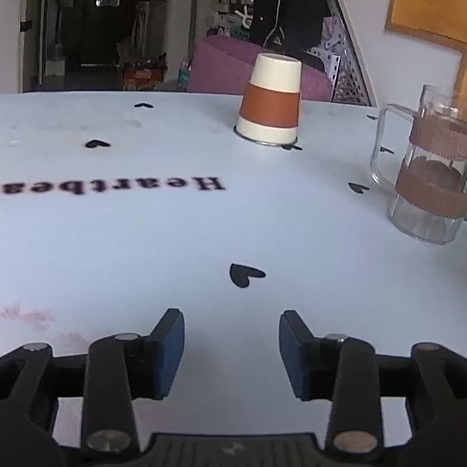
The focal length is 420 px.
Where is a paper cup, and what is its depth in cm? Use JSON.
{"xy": [268, 112], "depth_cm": 48.5}
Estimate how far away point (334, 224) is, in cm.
35.1
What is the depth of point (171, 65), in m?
2.779
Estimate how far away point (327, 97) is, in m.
0.990
